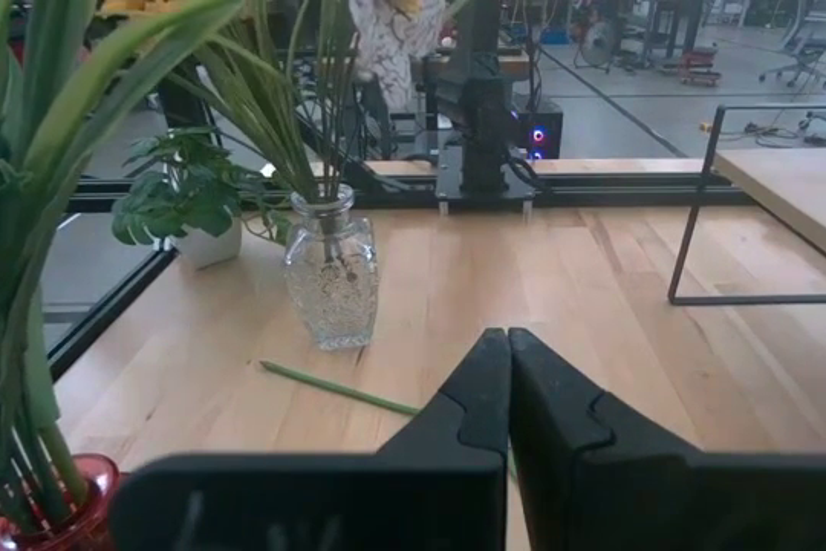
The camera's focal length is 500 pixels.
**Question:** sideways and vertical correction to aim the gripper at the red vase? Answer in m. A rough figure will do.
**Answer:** left: 0.12 / down: 0.07

